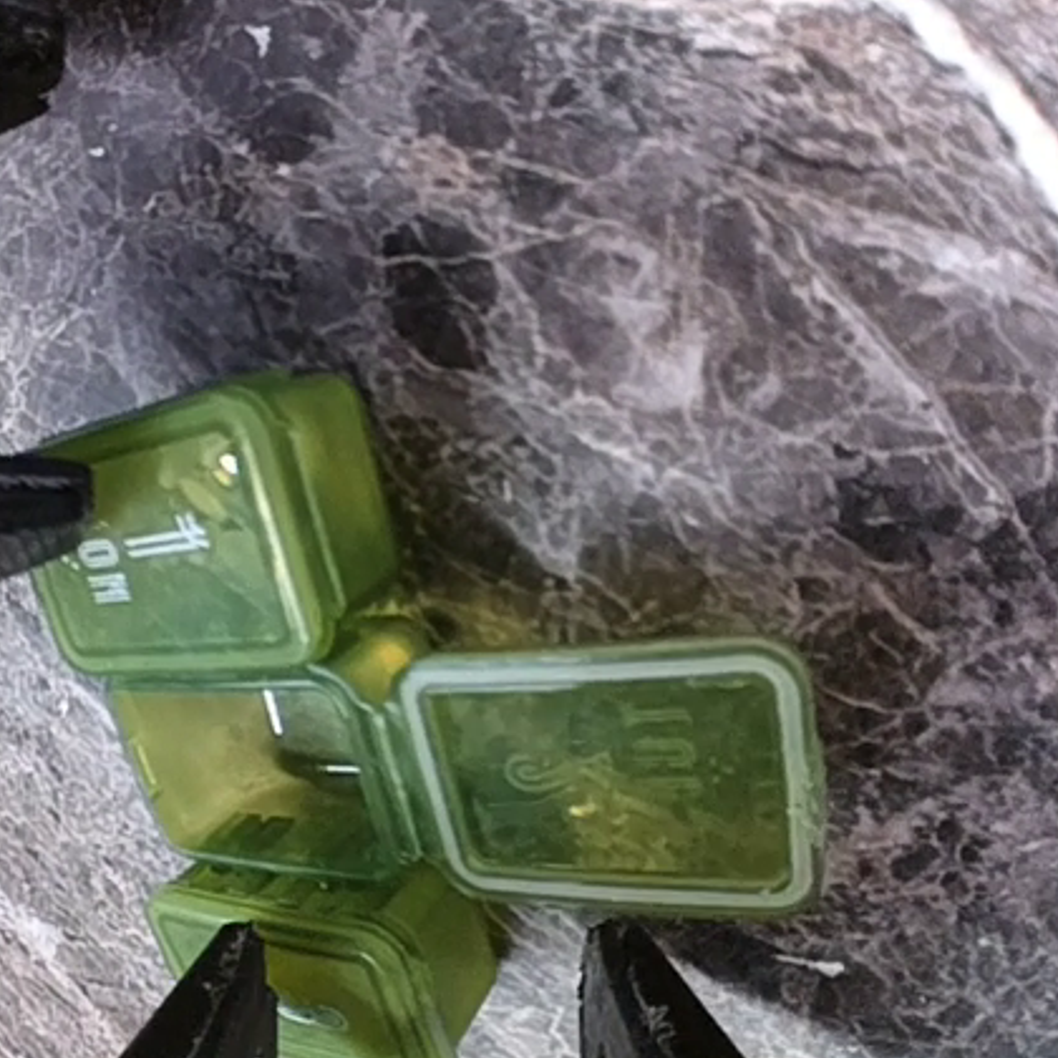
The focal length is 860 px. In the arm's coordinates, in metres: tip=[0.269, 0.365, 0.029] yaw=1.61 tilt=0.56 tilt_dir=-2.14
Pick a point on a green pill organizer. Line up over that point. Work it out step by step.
Green pill organizer: pixel (381, 968)
Where the gripper would land: (430, 960)
Gap right in the image ≈ -0.001 m
Gap up in the image ≈ 0.005 m
Image right, in the arm's axes = (cos(yaw), sin(yaw)) = (cos(1.61), sin(1.61)) = (-0.039, 0.999)
Image up, in the arm's axes = (-sin(yaw), cos(yaw)) = (-0.999, -0.039)
Move = gap right × image right + gap up × image up = -0.001 × (-0.039, 0.999) + 0.005 × (-0.999, -0.039) = (-0.005, -0.001) m
Target = tip + move = (0.269, 0.365) + (-0.005, -0.001) = (0.264, 0.364) m
Length of the move = √((-0.005)² + (-0.001)²) = 0.005 m
Lined up before the move (within 0.02 m)? 0.005 < 0.02, so yes
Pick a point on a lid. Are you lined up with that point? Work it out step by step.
Lid: pixel (643, 774)
Where the gripper would land: (430, 960)
Gap right in the image ≈ 0.024 m
Gap up in the image ≈ 0.031 m
Image right, in the arm's axes = (cos(yaw), sin(yaw)) = (cos(1.61), sin(1.61)) = (-0.039, 0.999)
Image up, in the arm's axes = (-sin(yaw), cos(yaw)) = (-0.999, -0.039)
Move = gap right × image right + gap up × image up = 0.024 × (-0.039, 0.999) + 0.031 × (-0.999, -0.039) = (-0.032, 0.023) m
Target = tip + move = (0.269, 0.365) + (-0.032, 0.023) = (0.237, 0.388) m
Length of the move = √((-0.032)² + 0.023²) = 0.039 m
Lined up (within 0.02 m)? 0.039 ≥ 0.02, so no
